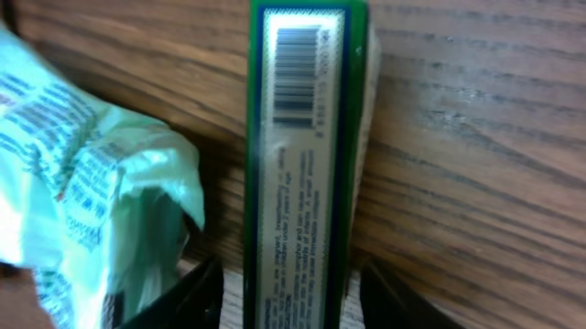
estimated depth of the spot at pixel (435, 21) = 9cm
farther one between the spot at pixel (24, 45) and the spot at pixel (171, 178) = the spot at pixel (24, 45)
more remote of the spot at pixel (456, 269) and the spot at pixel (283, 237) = the spot at pixel (456, 269)
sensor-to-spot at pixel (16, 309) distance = 15cm
